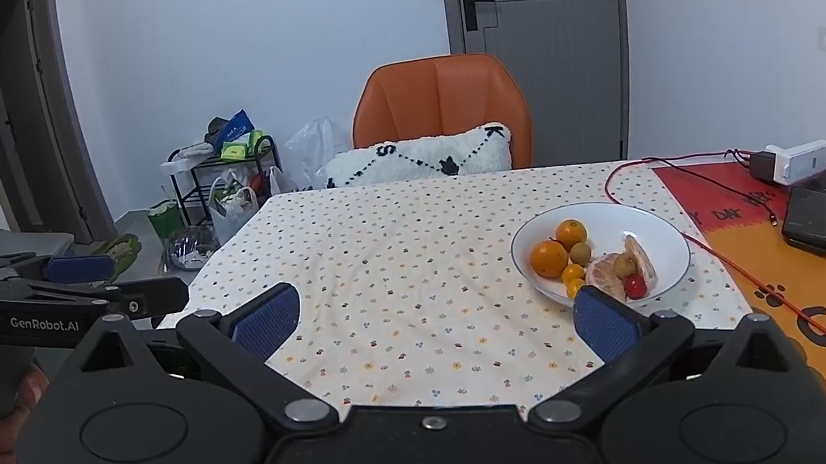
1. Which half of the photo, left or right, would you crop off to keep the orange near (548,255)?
left
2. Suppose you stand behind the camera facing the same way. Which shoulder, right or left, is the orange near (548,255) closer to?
right
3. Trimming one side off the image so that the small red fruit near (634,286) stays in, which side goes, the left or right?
left
